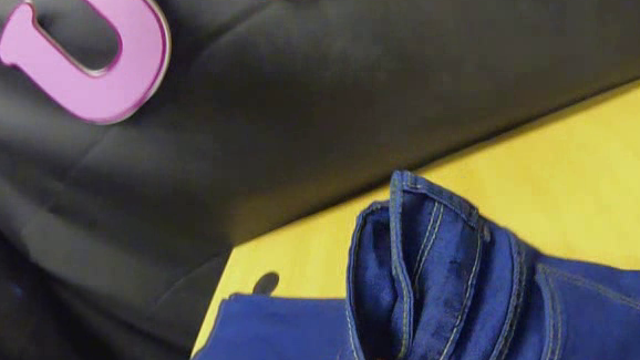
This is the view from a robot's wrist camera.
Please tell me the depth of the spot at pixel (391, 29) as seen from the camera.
11.3 inches.

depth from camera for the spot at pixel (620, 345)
4.2 inches.

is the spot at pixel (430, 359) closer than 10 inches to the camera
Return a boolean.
True

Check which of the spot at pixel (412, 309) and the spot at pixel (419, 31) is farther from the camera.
The spot at pixel (419, 31).

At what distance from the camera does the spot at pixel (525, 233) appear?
8.9 inches.

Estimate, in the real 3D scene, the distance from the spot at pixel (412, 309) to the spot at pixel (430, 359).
1.0 inches.

